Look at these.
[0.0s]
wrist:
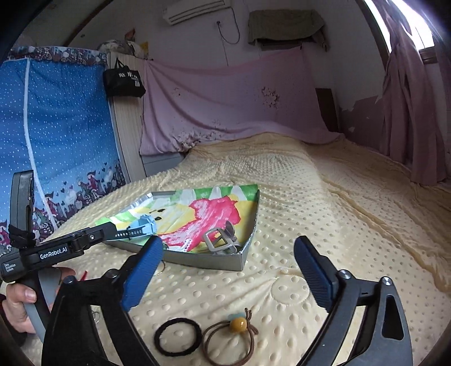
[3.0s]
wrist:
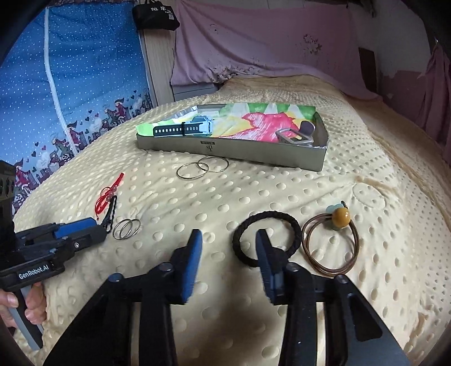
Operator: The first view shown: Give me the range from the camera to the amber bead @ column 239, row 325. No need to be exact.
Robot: approximately 134 millimeters
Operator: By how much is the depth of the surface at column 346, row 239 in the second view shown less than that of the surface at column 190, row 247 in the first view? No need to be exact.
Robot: 173 millimeters
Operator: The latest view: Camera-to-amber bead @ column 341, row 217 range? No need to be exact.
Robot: approximately 123 millimeters
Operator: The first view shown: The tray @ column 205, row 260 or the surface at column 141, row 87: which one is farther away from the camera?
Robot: the surface at column 141, row 87
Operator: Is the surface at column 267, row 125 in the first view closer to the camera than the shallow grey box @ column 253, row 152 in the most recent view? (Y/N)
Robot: N
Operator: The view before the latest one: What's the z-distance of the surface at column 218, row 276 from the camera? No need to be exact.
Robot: approximately 222 millimeters
